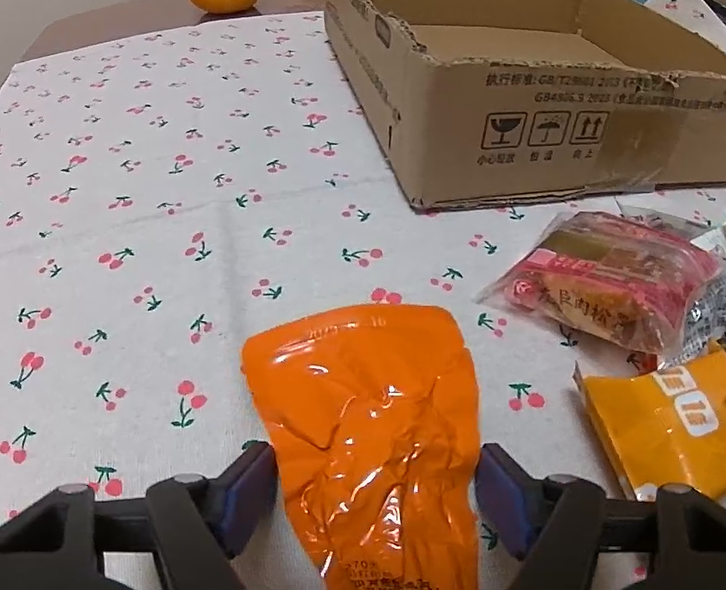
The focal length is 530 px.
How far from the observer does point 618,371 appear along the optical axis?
0.19 meters

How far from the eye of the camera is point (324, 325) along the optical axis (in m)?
0.17

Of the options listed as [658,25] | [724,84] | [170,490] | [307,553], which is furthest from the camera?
[658,25]

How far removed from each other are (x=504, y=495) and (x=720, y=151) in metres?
0.27

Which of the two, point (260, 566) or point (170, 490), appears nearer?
point (170, 490)

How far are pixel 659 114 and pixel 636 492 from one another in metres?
0.19

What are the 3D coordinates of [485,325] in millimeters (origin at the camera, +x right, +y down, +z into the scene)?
(48, 12, 205)

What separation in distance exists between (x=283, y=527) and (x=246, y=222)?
14.5 centimetres

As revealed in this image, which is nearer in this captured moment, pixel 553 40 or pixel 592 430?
pixel 592 430

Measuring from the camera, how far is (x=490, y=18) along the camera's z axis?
0.42 m

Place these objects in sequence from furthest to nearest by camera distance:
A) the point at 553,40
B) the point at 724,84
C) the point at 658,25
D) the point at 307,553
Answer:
the point at 553,40, the point at 658,25, the point at 724,84, the point at 307,553

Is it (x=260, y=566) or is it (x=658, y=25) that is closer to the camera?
(x=260, y=566)

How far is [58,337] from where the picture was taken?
0.633ft

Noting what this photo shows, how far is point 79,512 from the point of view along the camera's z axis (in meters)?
0.08

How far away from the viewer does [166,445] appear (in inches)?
6.48

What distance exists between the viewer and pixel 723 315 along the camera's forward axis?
0.19 m

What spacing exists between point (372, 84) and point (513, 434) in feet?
0.65

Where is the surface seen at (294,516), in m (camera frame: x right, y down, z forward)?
(-0.019, 0.060, 0.135)

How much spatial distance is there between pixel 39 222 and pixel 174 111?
0.12 meters

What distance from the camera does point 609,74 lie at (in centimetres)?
20.9

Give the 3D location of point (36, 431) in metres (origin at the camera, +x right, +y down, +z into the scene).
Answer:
(-0.121, 0.048, 0.163)

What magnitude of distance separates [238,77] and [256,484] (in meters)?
0.31

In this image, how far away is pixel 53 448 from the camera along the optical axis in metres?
0.16
